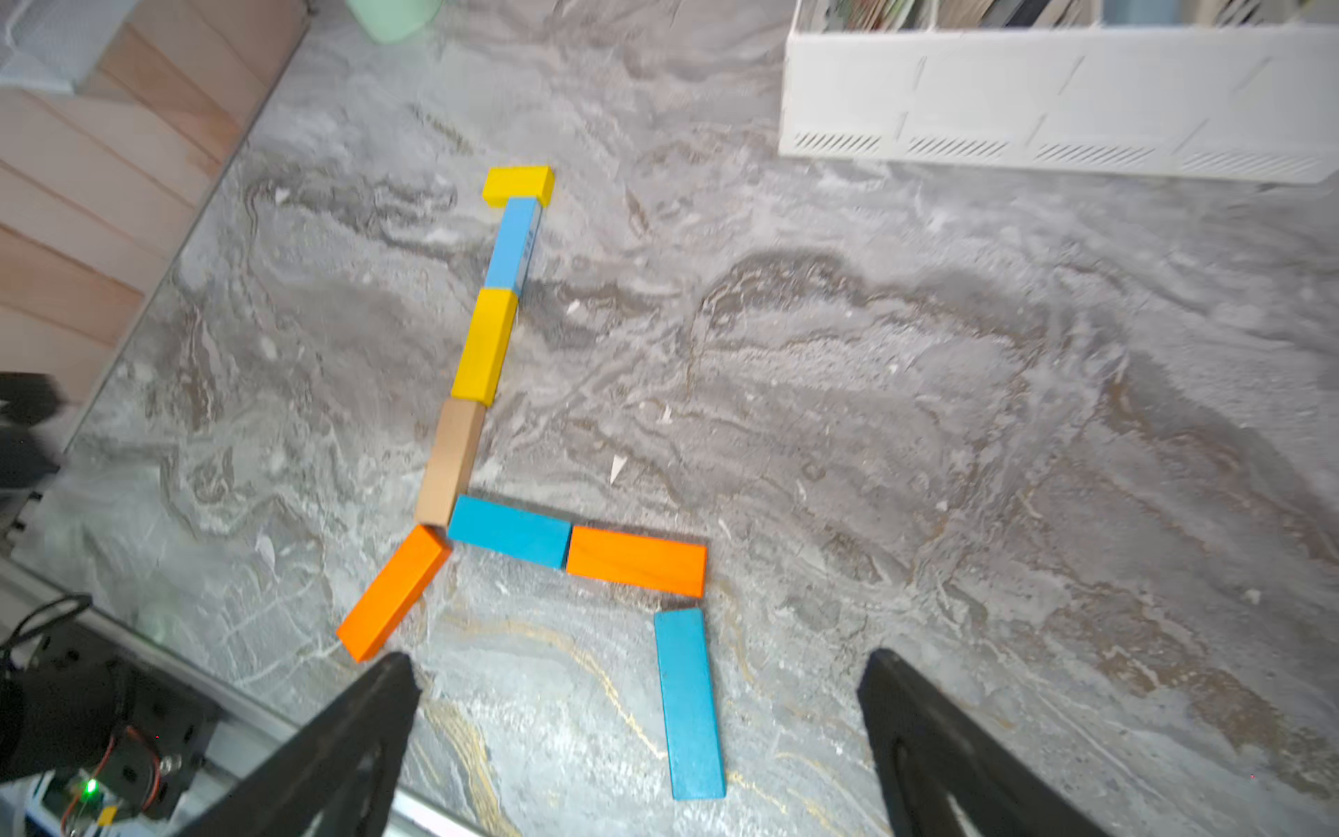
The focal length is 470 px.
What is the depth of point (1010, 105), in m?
0.295
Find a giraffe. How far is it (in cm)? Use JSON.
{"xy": [452, 464], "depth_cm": 35.2}
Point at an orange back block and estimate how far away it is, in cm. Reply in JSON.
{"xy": [637, 560], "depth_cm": 30.3}
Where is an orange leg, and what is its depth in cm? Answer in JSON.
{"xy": [392, 593], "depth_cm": 33.3}
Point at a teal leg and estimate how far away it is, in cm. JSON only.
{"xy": [689, 703], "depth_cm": 27.1}
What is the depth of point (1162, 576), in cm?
25.2
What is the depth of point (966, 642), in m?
0.262
